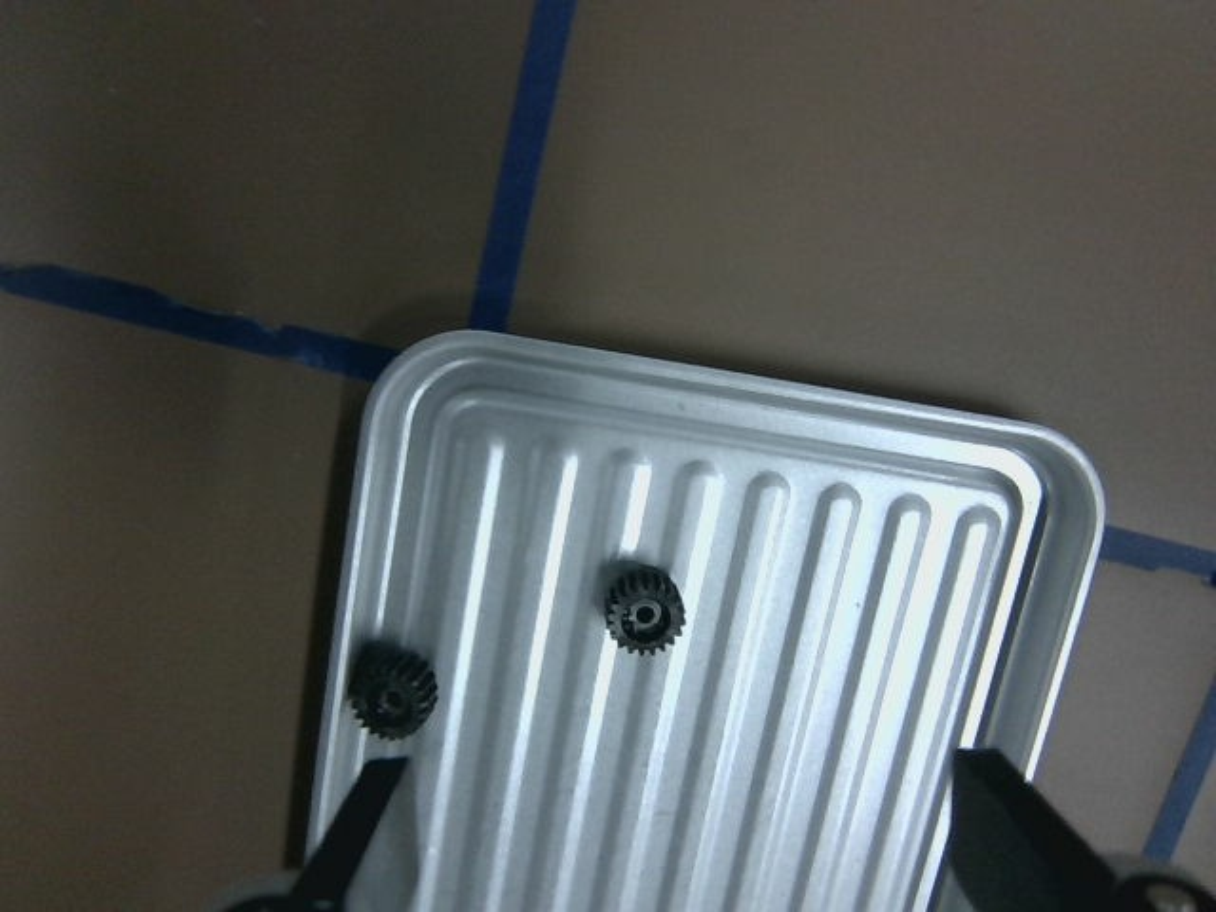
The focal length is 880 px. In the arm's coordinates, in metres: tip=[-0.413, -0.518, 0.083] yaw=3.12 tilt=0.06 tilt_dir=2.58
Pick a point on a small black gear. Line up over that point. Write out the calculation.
Small black gear: pixel (643, 607)
Where the gripper would land: (642, 630)
Offset right in the image ~ 0.001 m
Offset up in the image ~ 0.006 m
Image right, in the arm's axes = (cos(yaw), sin(yaw)) = (cos(3.12), sin(3.12)) = (-1.000, 0.022)
Image up, in the arm's axes = (-sin(yaw), cos(yaw)) = (-0.022, -1.000)
Move = offset right * image right + offset up * image up = 0.001 * (-1.000, 0.022) + 0.006 * (-0.022, -1.000) = (-0.001, -0.006) m
New position = tip + move = (-0.413, -0.518) + (-0.001, -0.006) = (-0.414, -0.524) m
Distance to move = sqrt((-0.001)**2 + (-0.006)**2) = 0.006 m
Already lined up (within 0.02 m)? 0.006 < 0.02, so yes
